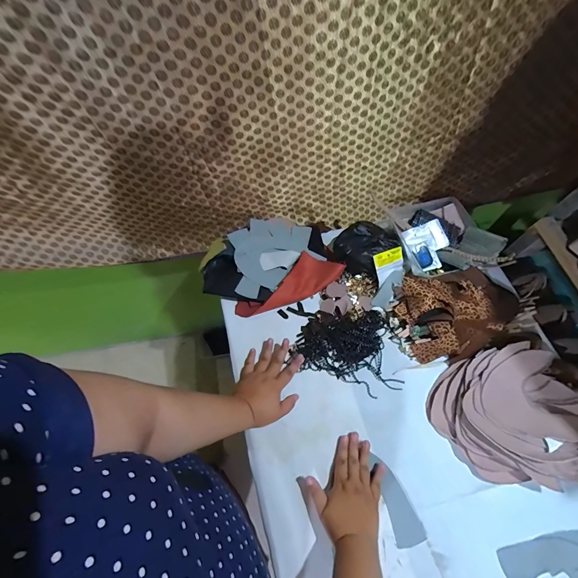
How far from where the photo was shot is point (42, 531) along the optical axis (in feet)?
0.56

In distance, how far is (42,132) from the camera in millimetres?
484

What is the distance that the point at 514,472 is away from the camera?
21.27 inches

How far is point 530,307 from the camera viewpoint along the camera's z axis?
701 millimetres

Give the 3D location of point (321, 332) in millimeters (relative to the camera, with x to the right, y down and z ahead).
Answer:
(70, 95, 657)

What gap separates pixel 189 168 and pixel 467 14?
53.9 cm

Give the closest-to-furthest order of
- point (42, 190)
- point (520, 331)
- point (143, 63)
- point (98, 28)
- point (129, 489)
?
point (129, 489), point (98, 28), point (143, 63), point (42, 190), point (520, 331)

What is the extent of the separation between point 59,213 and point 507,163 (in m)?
1.11

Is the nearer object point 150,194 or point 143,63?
point 143,63

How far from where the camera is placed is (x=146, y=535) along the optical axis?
21.8 centimetres

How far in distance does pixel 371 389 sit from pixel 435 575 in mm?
301

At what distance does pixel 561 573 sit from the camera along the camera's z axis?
0.50 m

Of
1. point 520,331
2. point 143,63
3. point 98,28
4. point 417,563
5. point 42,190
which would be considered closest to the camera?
point 98,28

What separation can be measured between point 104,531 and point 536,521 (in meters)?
0.69

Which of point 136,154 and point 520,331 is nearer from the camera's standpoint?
point 136,154

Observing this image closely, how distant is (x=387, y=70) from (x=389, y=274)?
391 millimetres

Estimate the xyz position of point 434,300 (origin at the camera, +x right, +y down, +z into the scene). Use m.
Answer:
(0.309, 0.025, 0.642)

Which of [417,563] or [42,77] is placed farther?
[417,563]

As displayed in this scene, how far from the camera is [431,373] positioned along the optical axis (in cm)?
64.4

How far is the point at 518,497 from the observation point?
540 mm

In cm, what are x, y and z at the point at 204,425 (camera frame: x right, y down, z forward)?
(-12.5, 20.4, 45.0)

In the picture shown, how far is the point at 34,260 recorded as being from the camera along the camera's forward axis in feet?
2.44

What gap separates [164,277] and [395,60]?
86.8 cm
